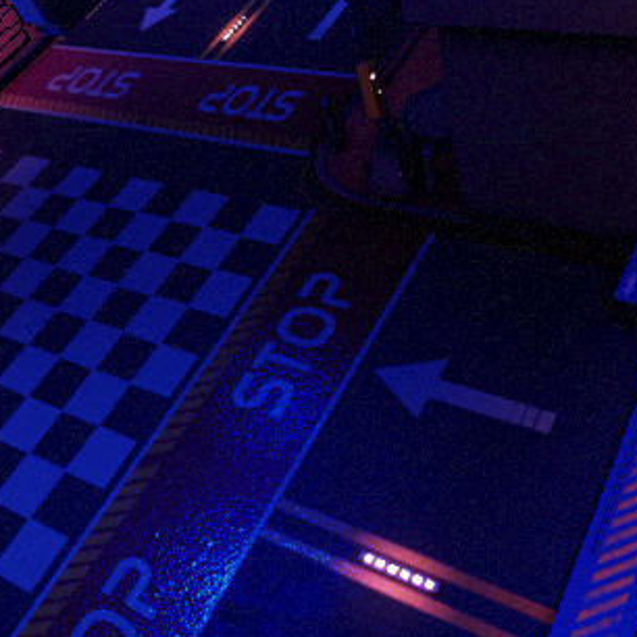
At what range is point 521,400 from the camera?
9475 mm

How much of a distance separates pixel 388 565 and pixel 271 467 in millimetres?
2495

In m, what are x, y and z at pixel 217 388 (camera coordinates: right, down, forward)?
(-1.65, 1.24, 11.36)

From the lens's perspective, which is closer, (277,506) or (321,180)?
(277,506)

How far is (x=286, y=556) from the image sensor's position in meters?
9.00

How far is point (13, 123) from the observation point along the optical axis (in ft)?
62.7

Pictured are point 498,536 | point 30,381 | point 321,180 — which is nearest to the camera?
point 498,536

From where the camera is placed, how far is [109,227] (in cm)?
1508

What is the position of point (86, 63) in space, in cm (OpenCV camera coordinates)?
(-610, -662, 2009)

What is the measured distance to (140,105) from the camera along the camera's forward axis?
17.9 meters

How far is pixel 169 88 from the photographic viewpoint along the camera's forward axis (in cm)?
1802

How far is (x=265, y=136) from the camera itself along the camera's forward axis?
15571 mm

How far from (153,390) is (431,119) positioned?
7488mm

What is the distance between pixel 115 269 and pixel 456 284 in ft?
22.9

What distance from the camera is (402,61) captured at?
15.4 metres

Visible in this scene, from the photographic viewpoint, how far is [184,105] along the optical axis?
682 inches

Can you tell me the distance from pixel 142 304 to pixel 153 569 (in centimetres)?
541

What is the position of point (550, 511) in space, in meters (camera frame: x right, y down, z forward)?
(3.08, 2.56, 8.27)

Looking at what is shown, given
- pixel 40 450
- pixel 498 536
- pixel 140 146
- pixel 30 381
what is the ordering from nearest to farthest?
pixel 498 536 < pixel 40 450 < pixel 30 381 < pixel 140 146

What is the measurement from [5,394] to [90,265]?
3169mm

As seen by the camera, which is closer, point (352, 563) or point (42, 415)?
point (352, 563)

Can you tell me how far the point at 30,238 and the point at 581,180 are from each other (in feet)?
38.0
